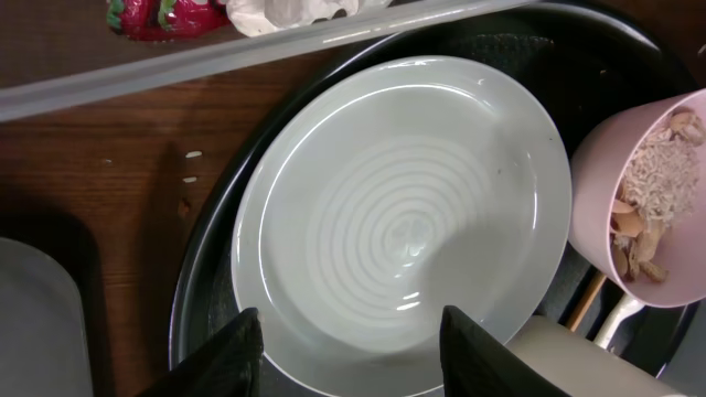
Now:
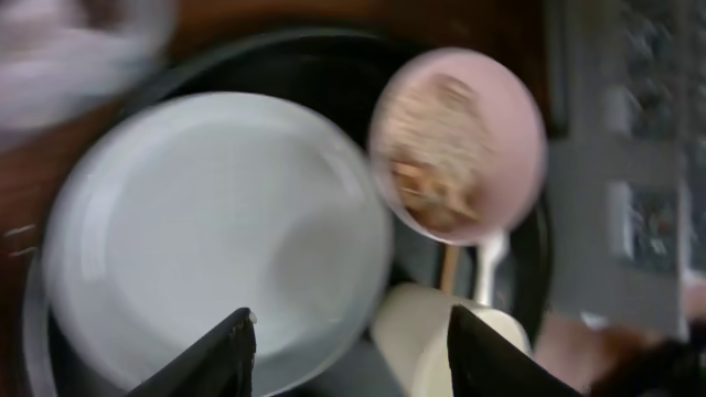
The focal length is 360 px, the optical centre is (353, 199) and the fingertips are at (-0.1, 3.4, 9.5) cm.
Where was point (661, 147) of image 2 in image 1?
out of view
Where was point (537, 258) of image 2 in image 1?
[670, 334]
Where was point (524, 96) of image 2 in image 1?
out of view
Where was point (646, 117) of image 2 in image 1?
out of view
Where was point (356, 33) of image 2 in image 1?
[628, 29]
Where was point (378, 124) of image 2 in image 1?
[613, 148]
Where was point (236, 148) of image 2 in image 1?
[439, 126]
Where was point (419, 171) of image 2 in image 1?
[625, 209]
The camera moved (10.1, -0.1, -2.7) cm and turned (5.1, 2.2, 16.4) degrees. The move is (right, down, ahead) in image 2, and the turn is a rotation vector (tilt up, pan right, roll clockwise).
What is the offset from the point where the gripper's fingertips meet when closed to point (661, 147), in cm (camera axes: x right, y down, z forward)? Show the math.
Same point in image 1: out of view, so can't triangulate
Depth ≈ 23.7 cm
Right of the camera ≈ 20.6 cm
Down from the camera ≈ -3.5 cm
From the fingertips = (right, down, depth) - fingertips = (20.6, -3.5, 23.7) - (-0.1, 3.4, 9.5) = (20.7, -6.9, 14.2) cm
If I closed now, would that point be between the fingertips? no
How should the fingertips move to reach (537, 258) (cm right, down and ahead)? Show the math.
Same point in image 1: (670, 334)
Lens distortion: small
Corrected for the turn = (670, 334) rotated by (-5.1, -2.2, -16.4) degrees = (683, 272)
Parallax in x = 683 - 537 = 146 px
Pixels from centre = 683 - 353 = 330 px
Depth = (focal length · move right - pixels from centre · move ahead) / parallax = (360 · 10.1 - 330 · (-2.7)) / 146 = (3636 - (-891)) / 146 = 4527 / 146 = 31.0 cm
Right of the camera ≈ 16.0 cm
Down from the camera ≈ 5.1 cm
From the fingertips = (right, down, depth) - fingertips = (16.0, 5.1, 31.0) - (-0.1, 3.4, 9.5) = (16.1, 1.7, 21.5) cm
If I closed now, would that point be between the fingertips? no
